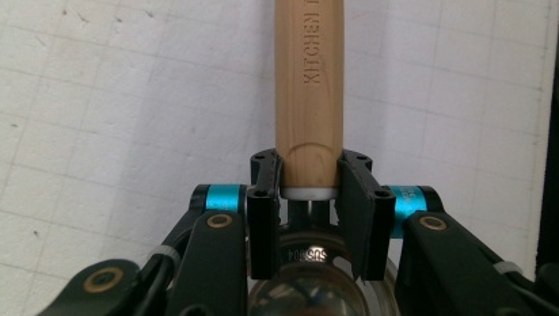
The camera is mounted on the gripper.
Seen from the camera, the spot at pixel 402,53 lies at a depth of 12.6 centimeters.
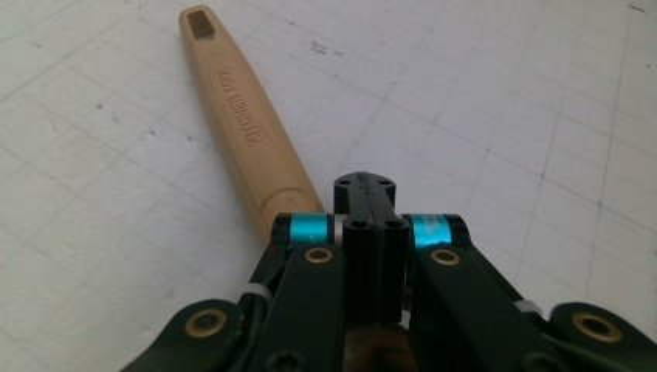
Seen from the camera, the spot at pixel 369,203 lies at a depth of 8.3 centimeters.
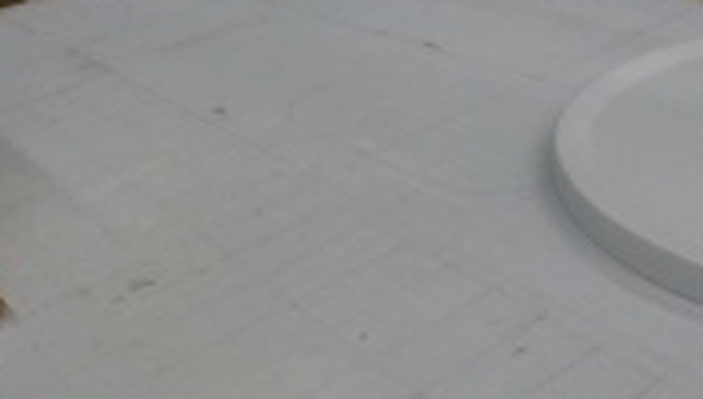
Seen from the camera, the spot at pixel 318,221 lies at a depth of 30.5 centimeters.
